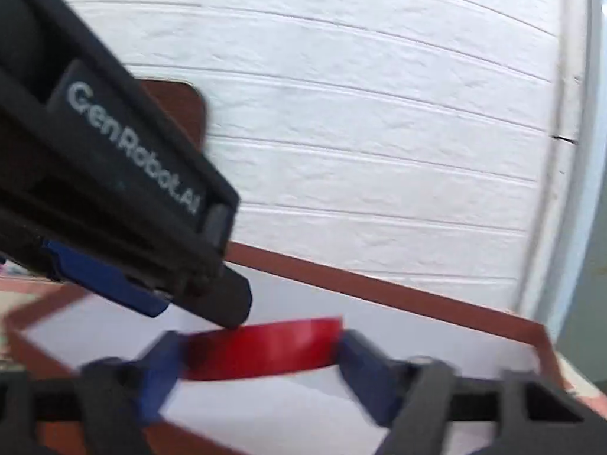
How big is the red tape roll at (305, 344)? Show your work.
Real size ~ 4.4 cm
Edge pixels: (185, 359), (338, 342)
Size in pixels = sqrt((338 - 185)**2 + (359 - 342)**2) = 154 px
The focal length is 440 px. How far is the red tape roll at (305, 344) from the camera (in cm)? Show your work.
Distance from the camera = focal length * real size / size in pixels = 440 * 4.4 / 154 = 12.6 cm
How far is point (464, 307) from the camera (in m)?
0.282
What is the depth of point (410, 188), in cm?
52.6
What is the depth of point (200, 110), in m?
0.461
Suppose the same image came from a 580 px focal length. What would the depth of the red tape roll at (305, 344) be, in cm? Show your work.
Distance from the camera = focal length * real size / size in pixels = 580 * 4.4 / 154 = 16.6 cm
